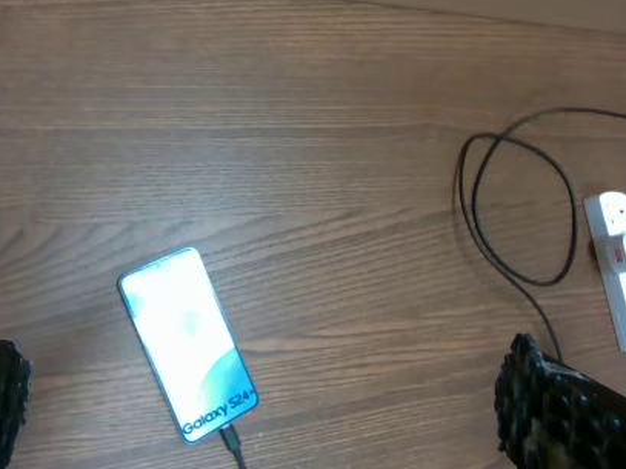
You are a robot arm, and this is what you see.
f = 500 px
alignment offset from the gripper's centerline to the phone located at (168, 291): 3.6 in to the left, 8.1 in down
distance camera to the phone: 17.7 in
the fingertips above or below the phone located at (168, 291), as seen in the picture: below
